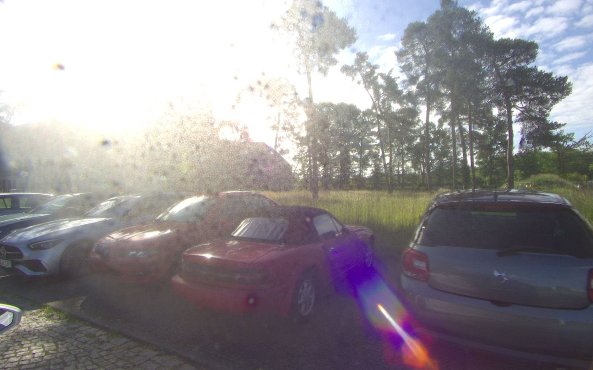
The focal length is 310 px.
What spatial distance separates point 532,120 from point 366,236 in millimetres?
43043

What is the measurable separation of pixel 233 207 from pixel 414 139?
49601mm

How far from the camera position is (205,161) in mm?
15896

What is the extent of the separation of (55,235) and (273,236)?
3.83 metres

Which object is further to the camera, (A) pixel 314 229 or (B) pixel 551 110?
(B) pixel 551 110

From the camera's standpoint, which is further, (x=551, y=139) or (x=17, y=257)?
(x=551, y=139)

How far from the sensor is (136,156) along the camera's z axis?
36.7 metres

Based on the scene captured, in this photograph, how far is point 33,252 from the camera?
5193 millimetres

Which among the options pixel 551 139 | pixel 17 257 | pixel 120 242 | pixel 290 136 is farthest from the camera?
pixel 290 136

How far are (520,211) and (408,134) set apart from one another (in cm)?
5521

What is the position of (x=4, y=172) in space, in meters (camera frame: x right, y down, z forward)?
(-68.09, -2.92, 72.75)

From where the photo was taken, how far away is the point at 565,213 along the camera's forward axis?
8.19ft

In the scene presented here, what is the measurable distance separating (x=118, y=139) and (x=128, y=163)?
24.9m

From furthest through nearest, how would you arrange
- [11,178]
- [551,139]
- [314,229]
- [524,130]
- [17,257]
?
1. [11,178]
2. [524,130]
3. [551,139]
4. [17,257]
5. [314,229]

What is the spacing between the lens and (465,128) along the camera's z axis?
156ft

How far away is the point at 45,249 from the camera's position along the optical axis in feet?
17.0

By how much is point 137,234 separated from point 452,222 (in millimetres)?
4399

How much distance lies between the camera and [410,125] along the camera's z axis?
53.4 metres

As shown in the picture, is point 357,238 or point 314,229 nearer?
point 314,229

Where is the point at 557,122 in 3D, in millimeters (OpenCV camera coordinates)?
(30588, -7028, 36446)

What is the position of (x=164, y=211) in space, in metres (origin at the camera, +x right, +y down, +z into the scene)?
(-2.63, 0.51, 6.21)

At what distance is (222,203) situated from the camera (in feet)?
19.3

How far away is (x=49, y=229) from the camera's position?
558cm
